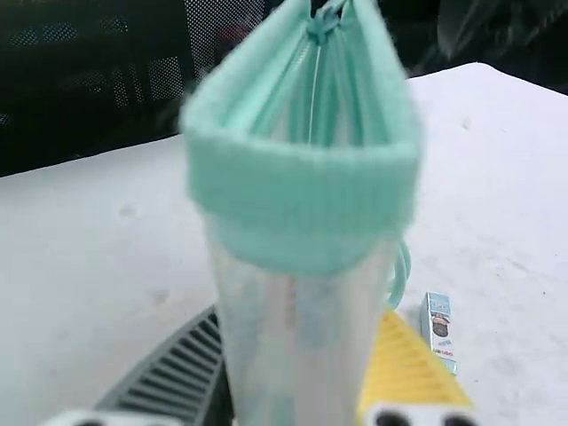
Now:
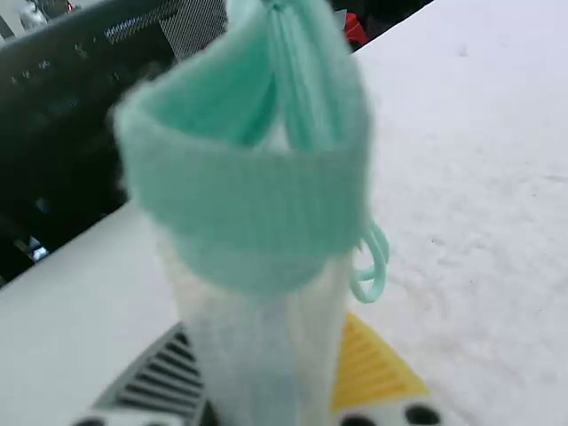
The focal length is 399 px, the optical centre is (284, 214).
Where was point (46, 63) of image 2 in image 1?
out of view
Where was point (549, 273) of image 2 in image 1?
[494, 350]
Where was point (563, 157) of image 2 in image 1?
[530, 249]
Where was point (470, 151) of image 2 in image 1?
[451, 216]
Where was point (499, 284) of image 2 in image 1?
[447, 346]
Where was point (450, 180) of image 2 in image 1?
[427, 237]
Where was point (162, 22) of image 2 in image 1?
out of view
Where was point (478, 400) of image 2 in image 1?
out of view
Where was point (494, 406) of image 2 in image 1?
out of view
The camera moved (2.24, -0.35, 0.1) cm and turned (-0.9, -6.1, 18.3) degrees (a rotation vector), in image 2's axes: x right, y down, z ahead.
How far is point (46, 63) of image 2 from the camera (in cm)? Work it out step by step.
Same point in image 1: out of view, so can't triangulate
Depth by eye: about 43.8 cm
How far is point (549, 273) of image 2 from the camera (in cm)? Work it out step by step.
Same point in image 1: (494, 350)
Lens distortion: small
With the camera's turn undone = (494, 350) rotated by (0.9, 6.1, -18.3) degrees = (584, 268)
Shift in x = 584 - 549 = 35 px
Pixels from centre = 584 - 284 = 300 px
Depth = (focal length * move right - pixels from centre * move ahead) / shift = (399 * 2.24 - 300 * 0.1) / 35 = (893.76 - 30) / 35 = 863.76 / 35 = 24.7 cm
